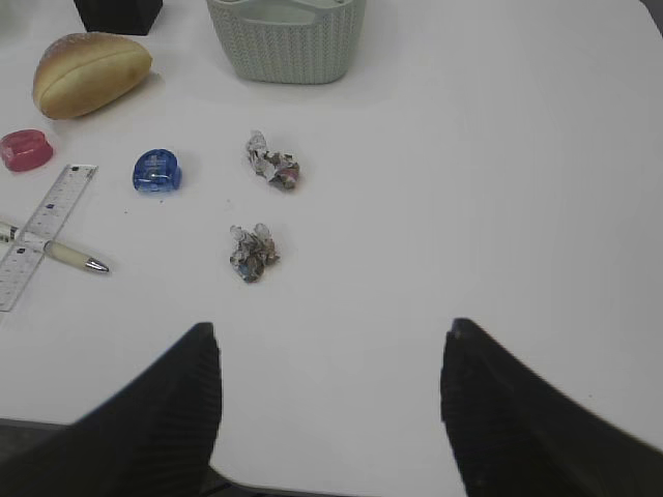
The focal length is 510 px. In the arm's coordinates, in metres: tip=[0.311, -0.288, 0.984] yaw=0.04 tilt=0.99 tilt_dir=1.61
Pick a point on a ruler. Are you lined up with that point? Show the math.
Ruler: pixel (22, 259)
Spot straight below the gripper: (321, 468)
Offset right in the picture ≈ -0.232 m
Offset up in the picture ≈ 0.153 m
Picture right, in the arm's axes = (cos(yaw), sin(yaw)) = (cos(0.04), sin(0.04)) = (0.999, 0.040)
Picture up, in the arm's axes = (-sin(yaw), cos(yaw)) = (-0.040, 0.999)
Move = offset right * picture right + offset up * picture up = -0.232 * (0.999, 0.040) + 0.153 * (-0.040, 0.999) = (-0.238, 0.144) m
New position = tip + move = (0.311, -0.288) + (-0.238, 0.144) = (0.073, -0.144) m
Distance to move = sqrt((-0.238)^2 + 0.144^2) = 0.278 m
Lined up (within 0.02 m)? 0.278 >= 0.02, so no
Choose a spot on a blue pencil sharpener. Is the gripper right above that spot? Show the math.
Blue pencil sharpener: pixel (157, 173)
Spot straight below the gripper: (321, 468)
Offset right in the picture ≈ -0.139 m
Offset up in the picture ≈ 0.233 m
Picture right, in the arm's axes = (cos(yaw), sin(yaw)) = (cos(0.04), sin(0.04)) = (0.999, 0.040)
Picture up, in the arm's axes = (-sin(yaw), cos(yaw)) = (-0.040, 0.999)
Move = offset right * picture right + offset up * picture up = -0.139 * (0.999, 0.040) + 0.233 * (-0.040, 0.999) = (-0.148, 0.227) m
New position = tip + move = (0.311, -0.288) + (-0.148, 0.227) = (0.163, -0.061) m
Distance to move = sqrt((-0.148)^2 + 0.227^2) = 0.271 m
Lined up (within 0.02 m)? 0.271 >= 0.02, so no
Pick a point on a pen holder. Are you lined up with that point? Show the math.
Pen holder: pixel (300, 41)
Spot straight below the gripper: (321, 468)
Offset right in the picture ≈ -0.018 m
Offset up in the picture ≈ 0.363 m
Picture right, in the arm's axes = (cos(yaw), sin(yaw)) = (cos(0.04), sin(0.04)) = (0.999, 0.040)
Picture up, in the arm's axes = (-sin(yaw), cos(yaw)) = (-0.040, 0.999)
Move = offset right * picture right + offset up * picture up = -0.018 * (0.999, 0.040) + 0.363 * (-0.040, 0.999) = (-0.033, 0.362) m
New position = tip + move = (0.311, -0.288) + (-0.033, 0.362) = (0.278, 0.074) m
Distance to move = sqrt((-0.033)^2 + 0.362^2) = 0.364 m
Lined up (within 0.02 m)? 0.364 >= 0.02, so no
